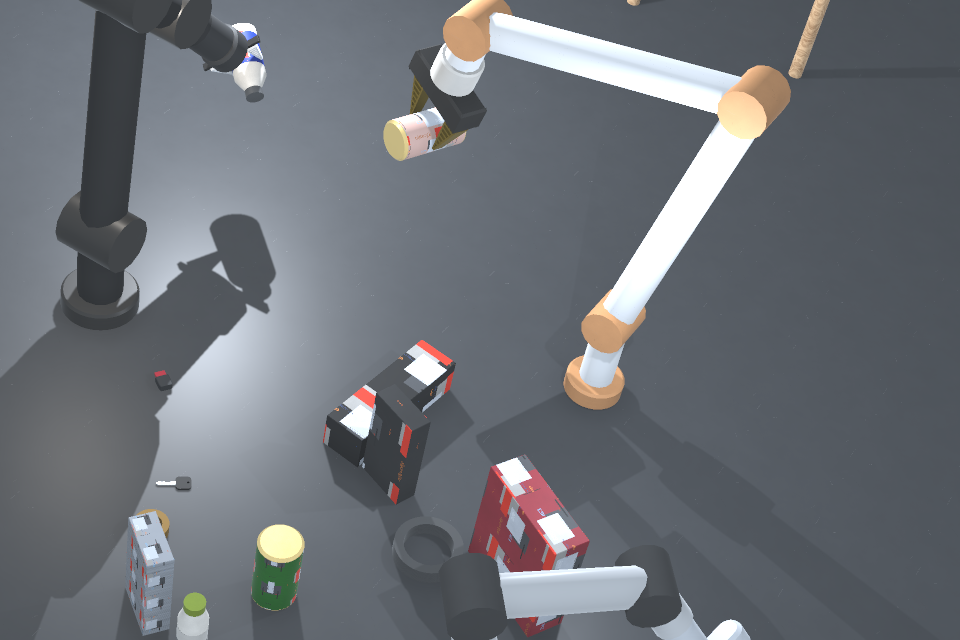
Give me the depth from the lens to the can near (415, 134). Approx. 2.72 m.
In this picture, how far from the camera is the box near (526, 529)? Approx. 2.43 m.
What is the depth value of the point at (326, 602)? Approx. 2.50 m.
